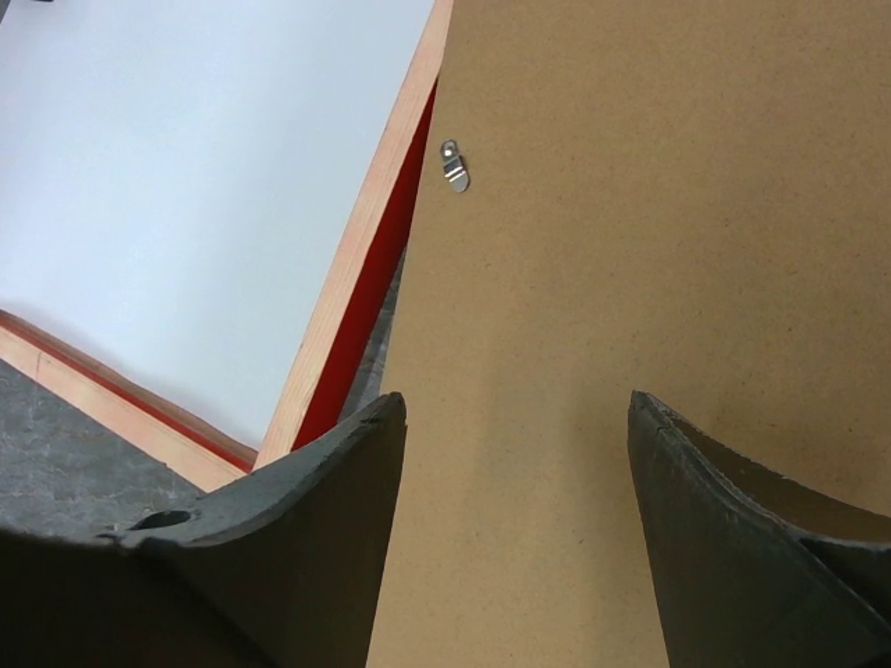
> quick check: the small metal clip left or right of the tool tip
left
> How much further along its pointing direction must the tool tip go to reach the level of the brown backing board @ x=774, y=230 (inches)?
2.2 inches
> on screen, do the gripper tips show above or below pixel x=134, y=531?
above
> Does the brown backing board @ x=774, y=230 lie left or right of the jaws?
right
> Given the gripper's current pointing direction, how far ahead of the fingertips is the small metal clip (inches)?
4.7 inches
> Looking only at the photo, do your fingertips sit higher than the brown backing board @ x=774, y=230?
no
